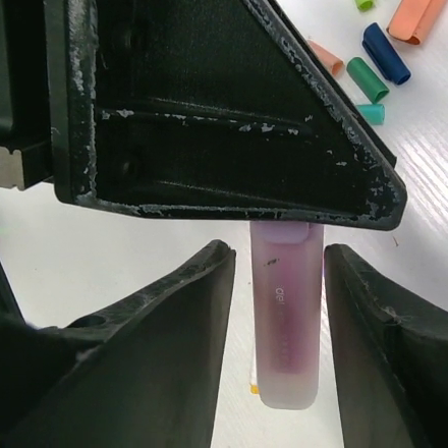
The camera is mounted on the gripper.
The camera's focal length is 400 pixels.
**How far is the lilac highlighter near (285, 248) from where the picture was taken (cm)? A rough figure will do.**
13

